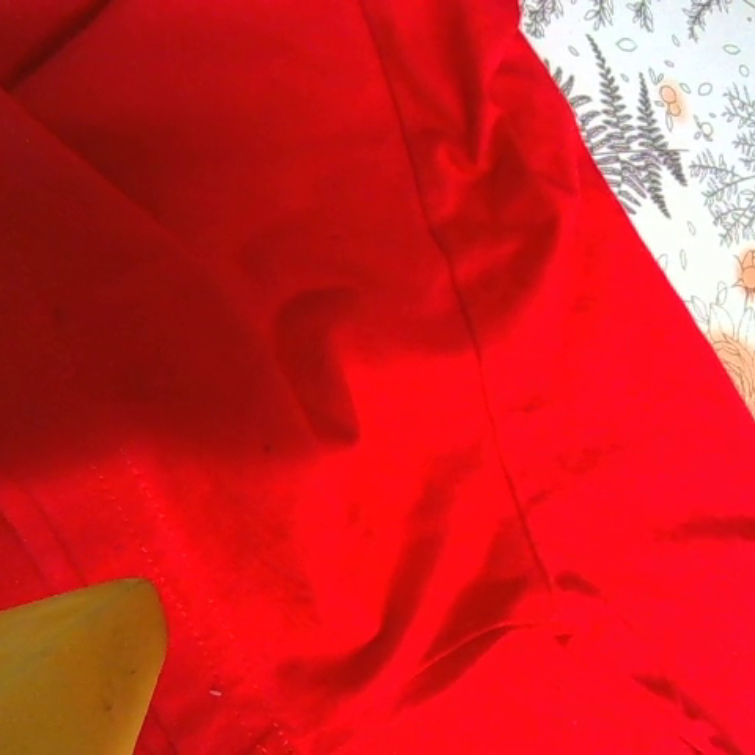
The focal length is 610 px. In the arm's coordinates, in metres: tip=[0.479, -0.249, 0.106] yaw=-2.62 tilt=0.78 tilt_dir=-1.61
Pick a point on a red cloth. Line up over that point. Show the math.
Red cloth: pixel (326, 353)
Spot straight below the gripper: (339, 562)
Error right in the image ≈ -0.003 m
Error up in the image ≈ 0.055 m
Image right, in the arm's axes = (cos(yaw), sin(yaw)) = (cos(-2.62), sin(-2.62)) = (-0.867, -0.498)
Image up, in the arm's axes = (-sin(yaw), cos(yaw)) = (0.498, -0.867)
Move = error right * image right + error up * image up = -0.003 * (-0.867, -0.498) + 0.055 * (0.498, -0.867) = (0.030, -0.046) m
Goal = tip + move = (0.479, -0.249) + (0.030, -0.046) = (0.509, -0.295) m
Distance to move = sqrt(0.030^2 + (-0.046)^2) = 0.055 m
Lined up already (within 0.02 m)? 0.055 >= 0.02, so no
